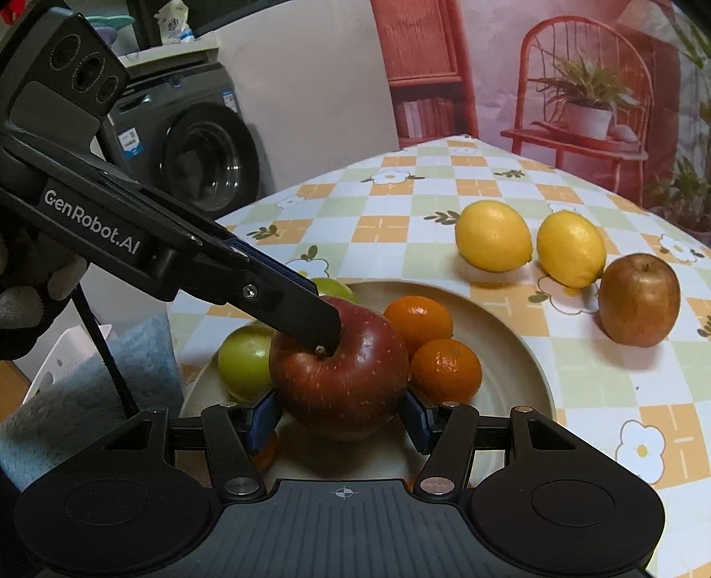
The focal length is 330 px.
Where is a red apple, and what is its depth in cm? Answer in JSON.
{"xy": [344, 396], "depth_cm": 11.4}
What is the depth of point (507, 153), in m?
0.456
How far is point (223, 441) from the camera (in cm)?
7.5
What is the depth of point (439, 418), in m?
0.099
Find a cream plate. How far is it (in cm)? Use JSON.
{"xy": [514, 380], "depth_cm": 15.7}
